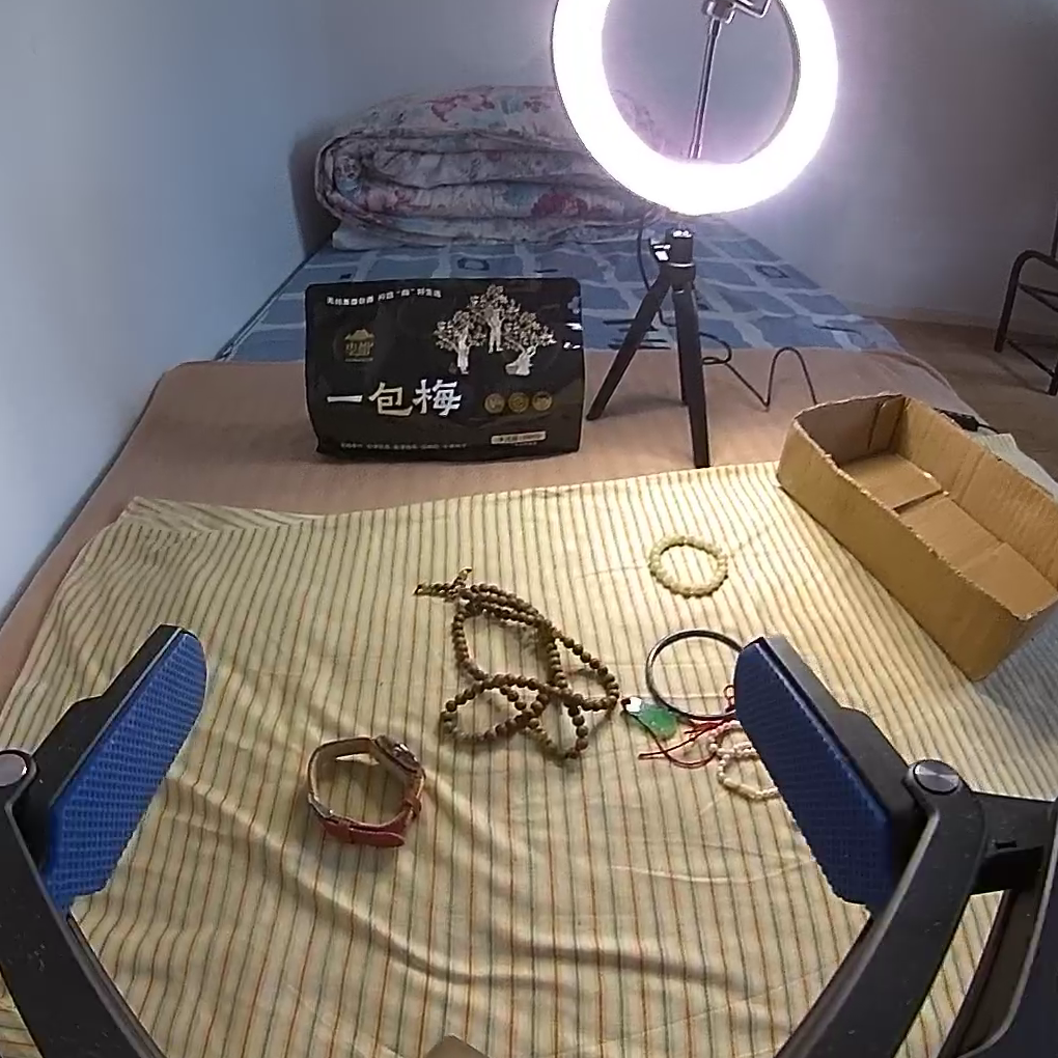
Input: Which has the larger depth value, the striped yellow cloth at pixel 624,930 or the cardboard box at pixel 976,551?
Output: the cardboard box
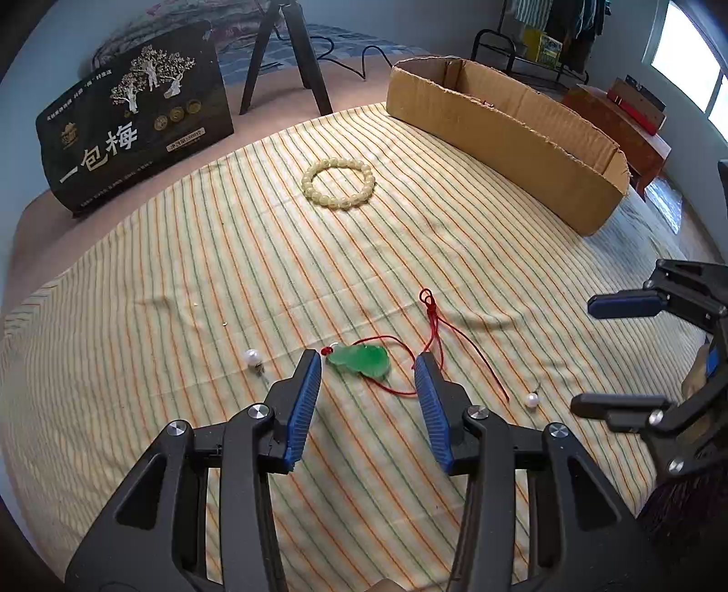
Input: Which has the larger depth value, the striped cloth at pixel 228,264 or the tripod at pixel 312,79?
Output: the tripod
